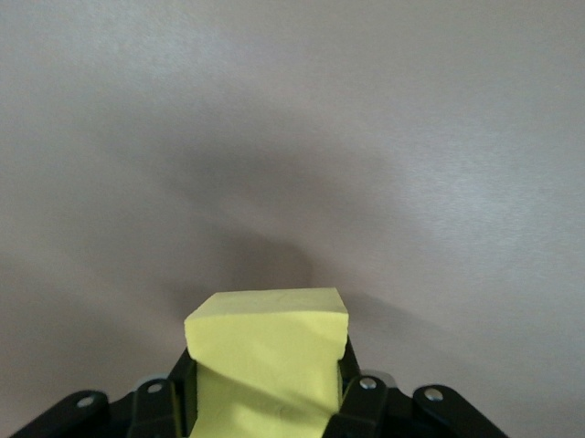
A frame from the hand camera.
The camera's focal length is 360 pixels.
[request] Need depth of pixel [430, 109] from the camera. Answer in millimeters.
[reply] about 193 mm
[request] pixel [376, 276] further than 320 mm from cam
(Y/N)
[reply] N
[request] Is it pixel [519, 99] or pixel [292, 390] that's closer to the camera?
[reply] pixel [292, 390]
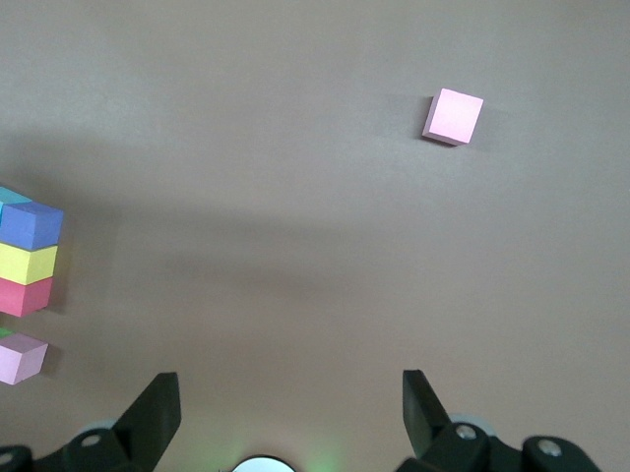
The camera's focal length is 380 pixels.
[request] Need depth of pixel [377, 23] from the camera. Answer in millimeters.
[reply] about 572 mm
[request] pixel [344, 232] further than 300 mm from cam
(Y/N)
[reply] Y
